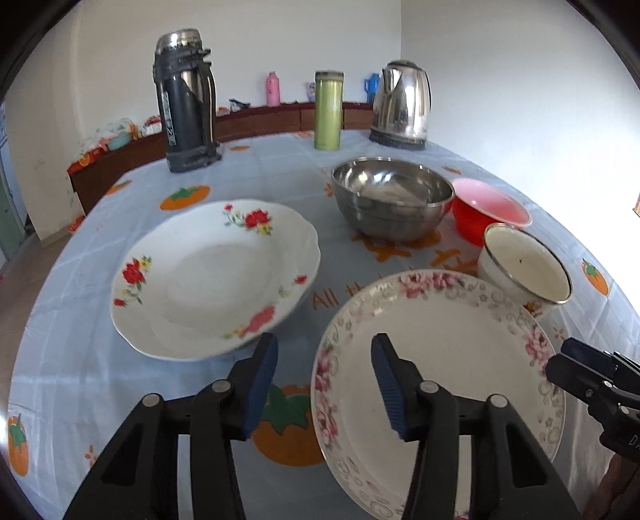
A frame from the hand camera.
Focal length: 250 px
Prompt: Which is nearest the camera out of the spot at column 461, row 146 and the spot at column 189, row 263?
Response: the spot at column 189, row 263

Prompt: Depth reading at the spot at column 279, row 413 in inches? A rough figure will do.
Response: 5 in

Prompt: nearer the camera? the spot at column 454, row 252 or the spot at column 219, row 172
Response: the spot at column 454, row 252

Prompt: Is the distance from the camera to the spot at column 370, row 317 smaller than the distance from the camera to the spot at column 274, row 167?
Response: yep

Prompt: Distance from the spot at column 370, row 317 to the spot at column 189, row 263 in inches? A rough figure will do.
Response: 7 in

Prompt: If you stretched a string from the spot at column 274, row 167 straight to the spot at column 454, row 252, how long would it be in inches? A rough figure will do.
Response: 13 in

